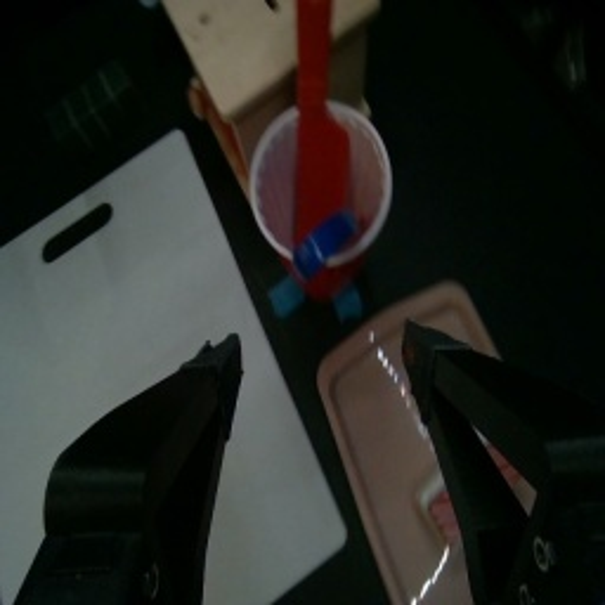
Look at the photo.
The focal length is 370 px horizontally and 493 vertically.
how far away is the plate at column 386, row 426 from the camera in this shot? 12.2 inches
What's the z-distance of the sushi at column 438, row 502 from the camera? 11.3 inches
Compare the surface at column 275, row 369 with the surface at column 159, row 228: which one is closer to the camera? The surface at column 275, row 369
